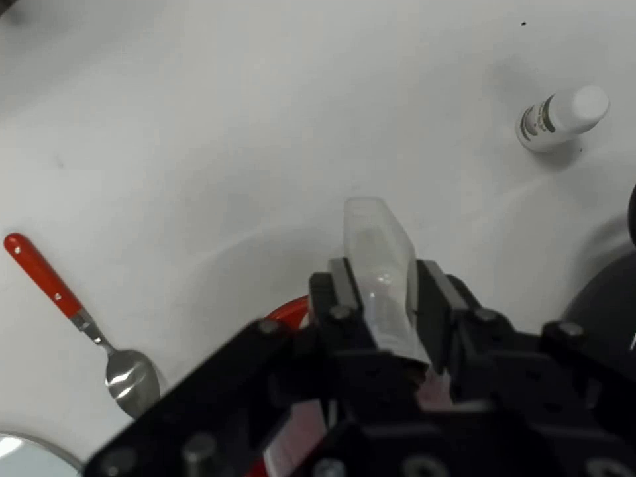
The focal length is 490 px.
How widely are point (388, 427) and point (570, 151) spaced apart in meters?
0.43

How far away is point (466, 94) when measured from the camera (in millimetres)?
433

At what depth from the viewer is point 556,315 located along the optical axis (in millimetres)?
436

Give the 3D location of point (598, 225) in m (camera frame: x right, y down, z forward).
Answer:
(0.245, -0.011, 0.441)

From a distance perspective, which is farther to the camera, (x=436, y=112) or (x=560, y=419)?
(x=436, y=112)

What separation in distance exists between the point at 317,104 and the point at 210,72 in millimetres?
96

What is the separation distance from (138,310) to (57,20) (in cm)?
25.7

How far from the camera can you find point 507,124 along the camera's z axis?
17.15 inches

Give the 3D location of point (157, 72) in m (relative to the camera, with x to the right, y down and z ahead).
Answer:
(-0.138, -0.143, 0.410)

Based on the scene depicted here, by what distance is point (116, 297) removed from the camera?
1.325 feet

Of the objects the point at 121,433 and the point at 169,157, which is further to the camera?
the point at 169,157

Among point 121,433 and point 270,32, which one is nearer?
point 121,433

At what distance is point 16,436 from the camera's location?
1.260 feet

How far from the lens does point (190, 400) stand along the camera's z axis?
0.312 feet

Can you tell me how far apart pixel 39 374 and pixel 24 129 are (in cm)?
20.6

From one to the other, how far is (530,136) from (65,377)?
439 mm

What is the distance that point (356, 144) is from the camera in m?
0.42

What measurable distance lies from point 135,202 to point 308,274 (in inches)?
6.32

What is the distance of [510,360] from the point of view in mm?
105

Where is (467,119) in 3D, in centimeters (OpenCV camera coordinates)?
(13.0, -10.4, 43.3)

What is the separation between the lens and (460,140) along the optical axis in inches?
17.01
